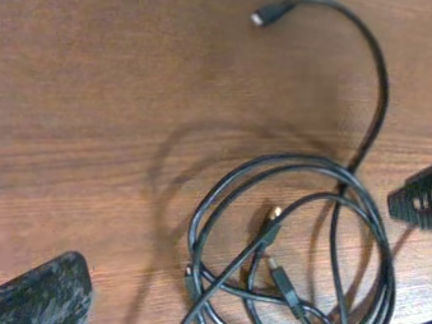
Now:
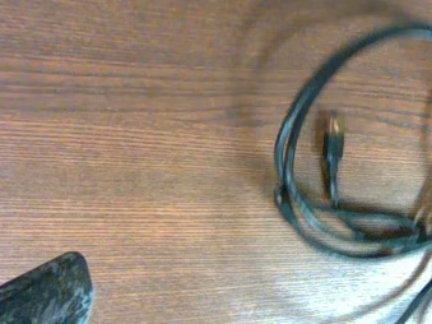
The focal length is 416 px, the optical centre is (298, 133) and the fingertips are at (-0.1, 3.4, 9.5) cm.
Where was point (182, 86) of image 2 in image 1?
[107, 155]
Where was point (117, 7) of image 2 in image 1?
[41, 93]
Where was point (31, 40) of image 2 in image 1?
out of view
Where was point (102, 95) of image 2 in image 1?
[31, 171]
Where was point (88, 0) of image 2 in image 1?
[14, 90]
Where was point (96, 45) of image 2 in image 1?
[23, 127]
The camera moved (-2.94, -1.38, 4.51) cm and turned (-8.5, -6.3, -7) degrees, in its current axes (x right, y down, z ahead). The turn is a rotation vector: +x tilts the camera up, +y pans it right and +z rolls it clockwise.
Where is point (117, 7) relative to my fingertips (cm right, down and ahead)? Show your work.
Same point in image 1: (41, 93)
Lens distortion: small, but there's too little parallax to triangulate reliably
Depth by eye ≈ 24.9 cm
Right of the camera = (x − centre x) × depth / focal length = (117 − 298) × 24.9 / 416 = -10.8 cm
Down from the camera = (y − centre y) × depth / focal length = (7 − 133) × 24.9 / 416 = -7.5 cm
Offset = (right, down, depth) − fingertips = (-10.8, -7.5, 24.9) − (-0.1, 3.4, 9.5) = (-10.7, -10.9, 15.4) cm
Between the fingers? no
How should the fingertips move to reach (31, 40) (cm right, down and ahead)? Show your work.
Same point in image 1: out of view, so can't triangulate
Depth by eye ≈ 23.4 cm
Right of the camera ≈ -15.2 cm
Down from the camera ≈ -5.3 cm
Offset = (right, down, depth) − fingertips = (-15.2, -5.3, 23.4) − (-0.1, 3.4, 9.5) = (-15.1, -8.7, 13.9) cm
Between the fingers? no
